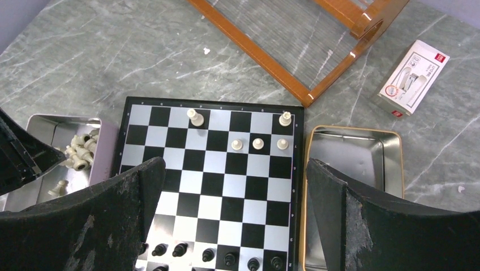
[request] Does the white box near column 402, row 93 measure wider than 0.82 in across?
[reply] yes
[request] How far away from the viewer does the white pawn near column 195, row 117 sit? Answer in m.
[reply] 0.344 m
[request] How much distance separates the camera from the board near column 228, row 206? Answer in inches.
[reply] 13.6 in
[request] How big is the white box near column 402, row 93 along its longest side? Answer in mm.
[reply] 114 mm
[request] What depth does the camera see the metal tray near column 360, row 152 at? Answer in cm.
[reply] 36.2 cm
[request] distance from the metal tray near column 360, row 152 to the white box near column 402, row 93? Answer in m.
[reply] 0.101 m
